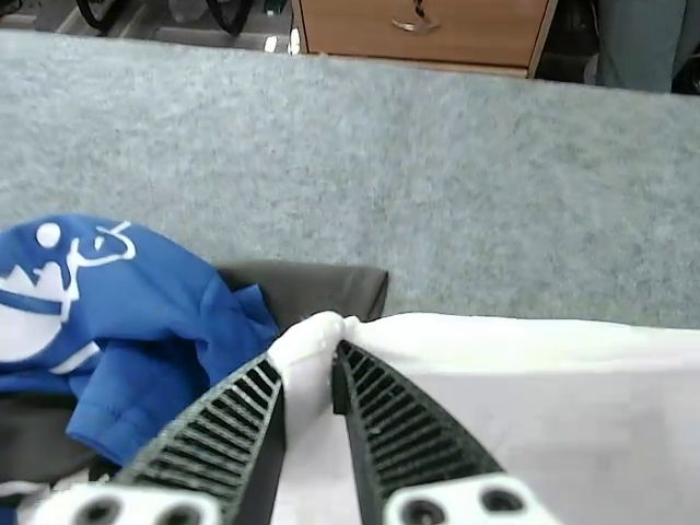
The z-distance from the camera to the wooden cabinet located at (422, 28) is 103.7 cm.
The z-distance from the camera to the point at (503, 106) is 33.4 cm.
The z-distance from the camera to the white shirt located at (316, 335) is 12.8 cm.
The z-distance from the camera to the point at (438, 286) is 26.9 cm.
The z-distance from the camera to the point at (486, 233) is 28.4 cm.
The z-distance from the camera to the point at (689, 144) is 30.6 cm.
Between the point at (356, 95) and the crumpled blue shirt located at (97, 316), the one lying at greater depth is the point at (356, 95).
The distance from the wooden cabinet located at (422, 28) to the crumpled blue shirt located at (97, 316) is 101.6 cm.
